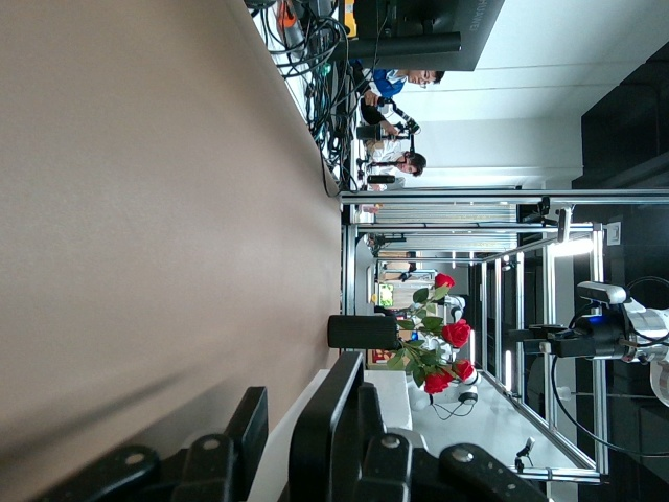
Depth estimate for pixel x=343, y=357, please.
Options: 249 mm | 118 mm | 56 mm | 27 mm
249 mm
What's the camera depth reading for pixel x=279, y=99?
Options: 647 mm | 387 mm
647 mm
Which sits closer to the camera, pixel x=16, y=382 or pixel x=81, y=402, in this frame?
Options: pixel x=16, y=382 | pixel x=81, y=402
pixel x=16, y=382
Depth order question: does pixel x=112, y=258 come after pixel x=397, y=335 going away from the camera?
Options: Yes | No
No
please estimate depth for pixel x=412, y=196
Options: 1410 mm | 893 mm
1410 mm
